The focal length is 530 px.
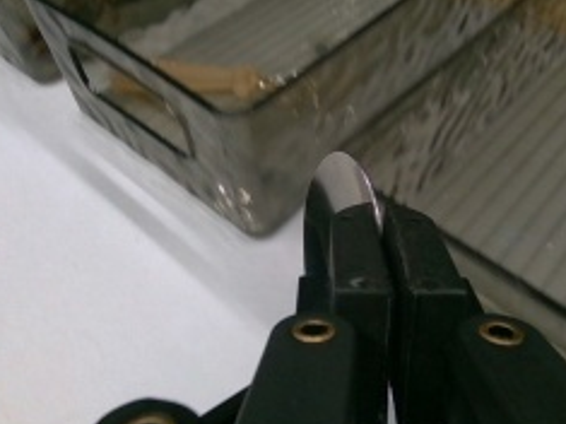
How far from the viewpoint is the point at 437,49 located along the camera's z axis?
0.881 feet

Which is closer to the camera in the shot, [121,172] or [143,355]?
[143,355]

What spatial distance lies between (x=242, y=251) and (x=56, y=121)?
5.67 inches

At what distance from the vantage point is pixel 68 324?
224mm

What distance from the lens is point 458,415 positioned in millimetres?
68

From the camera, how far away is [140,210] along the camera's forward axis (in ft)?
0.844

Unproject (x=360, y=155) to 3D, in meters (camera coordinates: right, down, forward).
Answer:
(0.026, -0.019, 0.175)

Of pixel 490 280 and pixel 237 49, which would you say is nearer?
pixel 490 280

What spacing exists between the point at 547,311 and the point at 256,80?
21.5cm

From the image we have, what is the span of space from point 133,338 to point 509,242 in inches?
6.54

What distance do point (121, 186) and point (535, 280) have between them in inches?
7.86

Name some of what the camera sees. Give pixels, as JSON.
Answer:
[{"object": "bowl", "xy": [345, 184]}]

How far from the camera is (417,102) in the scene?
0.187 metres

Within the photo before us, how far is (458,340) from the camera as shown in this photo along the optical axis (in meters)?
0.066

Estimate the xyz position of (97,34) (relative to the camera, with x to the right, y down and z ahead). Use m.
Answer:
(-0.075, -0.072, 0.218)

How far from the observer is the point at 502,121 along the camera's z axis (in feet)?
0.897

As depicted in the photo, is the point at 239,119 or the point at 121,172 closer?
the point at 239,119

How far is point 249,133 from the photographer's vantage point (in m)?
0.189
